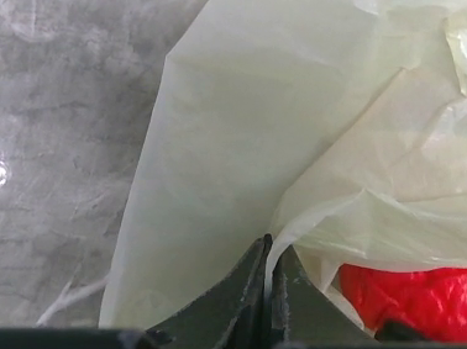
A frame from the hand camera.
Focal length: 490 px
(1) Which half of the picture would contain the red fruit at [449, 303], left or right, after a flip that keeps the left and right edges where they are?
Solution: right
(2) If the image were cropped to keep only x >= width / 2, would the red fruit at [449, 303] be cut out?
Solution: no
